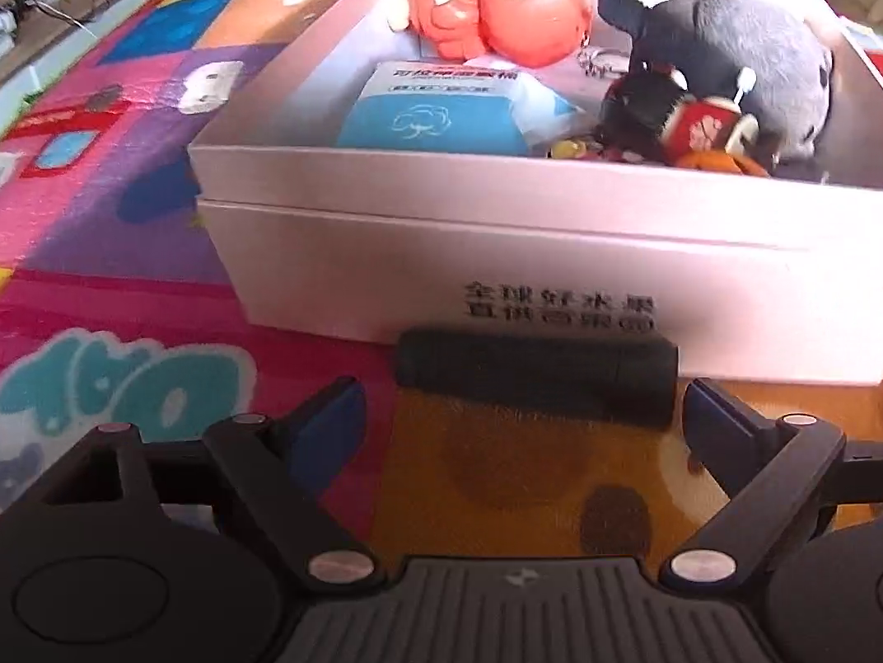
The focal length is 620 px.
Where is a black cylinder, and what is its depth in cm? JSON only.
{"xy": [539, 375], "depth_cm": 15.2}
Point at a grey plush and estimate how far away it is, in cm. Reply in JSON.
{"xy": [746, 55], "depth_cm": 19.2}
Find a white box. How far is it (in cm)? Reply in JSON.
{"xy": [597, 260], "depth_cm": 13.8}
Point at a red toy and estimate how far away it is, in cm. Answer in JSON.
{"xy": [504, 12], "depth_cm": 24.6}
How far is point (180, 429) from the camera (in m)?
0.15
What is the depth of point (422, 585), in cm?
5.3
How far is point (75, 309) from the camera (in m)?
0.19
